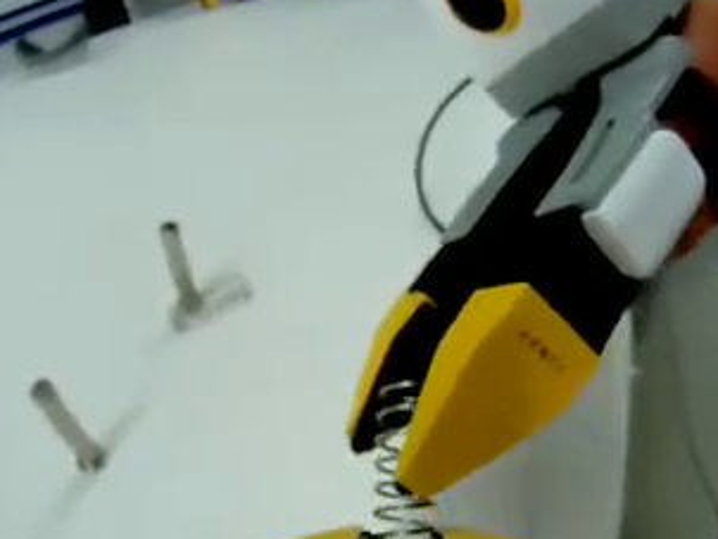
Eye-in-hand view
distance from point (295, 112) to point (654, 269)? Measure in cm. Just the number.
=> 50.2
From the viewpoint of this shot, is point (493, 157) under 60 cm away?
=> Yes
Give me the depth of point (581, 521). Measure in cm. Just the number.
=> 19.0
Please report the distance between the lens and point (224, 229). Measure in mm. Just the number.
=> 367
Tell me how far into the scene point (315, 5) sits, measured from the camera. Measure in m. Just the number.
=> 1.163
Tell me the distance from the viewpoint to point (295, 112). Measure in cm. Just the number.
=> 54.9
